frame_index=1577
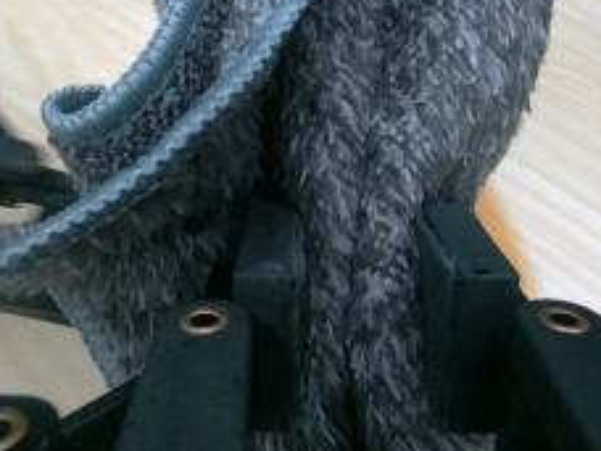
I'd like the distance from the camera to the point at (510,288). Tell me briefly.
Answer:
Close to 0.075 metres.
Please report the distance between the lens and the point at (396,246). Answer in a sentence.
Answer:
The point at (396,246) sits about 0.088 metres away.
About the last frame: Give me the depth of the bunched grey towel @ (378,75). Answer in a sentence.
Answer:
The bunched grey towel @ (378,75) sits about 0.093 metres away.
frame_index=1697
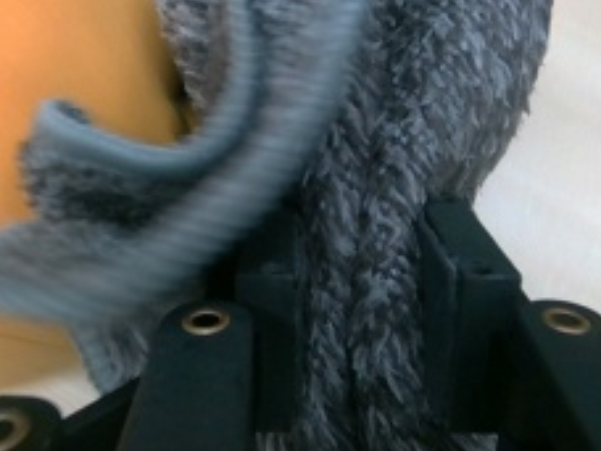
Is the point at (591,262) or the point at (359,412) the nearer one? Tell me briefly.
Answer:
The point at (359,412), I think.
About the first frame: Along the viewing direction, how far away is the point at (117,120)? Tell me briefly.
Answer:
About 0.083 metres.
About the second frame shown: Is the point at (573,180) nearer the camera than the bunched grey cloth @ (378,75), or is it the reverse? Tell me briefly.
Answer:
Closer: the bunched grey cloth @ (378,75)
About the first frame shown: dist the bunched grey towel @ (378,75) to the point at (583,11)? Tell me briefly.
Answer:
approx 0.304 metres
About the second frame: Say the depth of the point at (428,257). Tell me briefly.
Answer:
Roughly 0.084 metres.
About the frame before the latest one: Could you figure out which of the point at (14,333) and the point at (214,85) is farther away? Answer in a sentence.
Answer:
I think the point at (14,333).
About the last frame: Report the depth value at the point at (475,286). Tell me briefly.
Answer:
0.073 metres or so.
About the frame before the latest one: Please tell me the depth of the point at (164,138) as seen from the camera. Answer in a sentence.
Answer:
I'd estimate 0.082 metres.
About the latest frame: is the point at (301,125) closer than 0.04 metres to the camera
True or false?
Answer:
false
